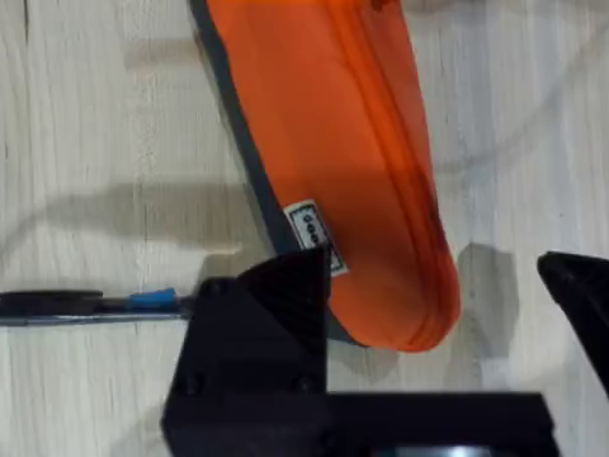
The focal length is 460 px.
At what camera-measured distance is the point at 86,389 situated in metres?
0.24

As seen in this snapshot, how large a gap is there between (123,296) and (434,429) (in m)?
0.18

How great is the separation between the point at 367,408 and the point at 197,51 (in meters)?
0.21

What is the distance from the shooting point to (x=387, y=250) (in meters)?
0.19

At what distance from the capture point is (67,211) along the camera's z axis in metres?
0.24

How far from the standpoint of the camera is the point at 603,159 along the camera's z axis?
28.2 cm

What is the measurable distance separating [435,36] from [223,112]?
13.2cm

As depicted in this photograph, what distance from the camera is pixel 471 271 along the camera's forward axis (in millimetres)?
267

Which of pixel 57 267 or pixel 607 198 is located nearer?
pixel 57 267

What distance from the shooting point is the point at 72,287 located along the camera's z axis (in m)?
0.24

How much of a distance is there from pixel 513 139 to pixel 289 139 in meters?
0.15

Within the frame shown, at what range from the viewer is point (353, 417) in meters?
0.10

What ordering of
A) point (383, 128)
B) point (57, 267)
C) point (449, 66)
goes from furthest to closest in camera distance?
point (449, 66), point (57, 267), point (383, 128)

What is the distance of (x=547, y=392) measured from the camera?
271mm

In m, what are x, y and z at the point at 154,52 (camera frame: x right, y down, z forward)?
(-0.078, -0.091, 0.247)

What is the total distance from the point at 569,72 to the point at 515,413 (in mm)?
257

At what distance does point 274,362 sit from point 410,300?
3.46 inches

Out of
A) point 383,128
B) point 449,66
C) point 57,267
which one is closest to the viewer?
point 383,128

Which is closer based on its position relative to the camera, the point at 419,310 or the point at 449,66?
the point at 419,310

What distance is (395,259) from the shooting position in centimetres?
19.4

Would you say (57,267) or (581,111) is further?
(581,111)

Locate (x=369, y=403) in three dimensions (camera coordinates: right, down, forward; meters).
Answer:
(0.015, 0.041, 0.106)

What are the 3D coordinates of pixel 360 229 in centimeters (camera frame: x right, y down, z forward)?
(2.5, 0.0, 19.8)
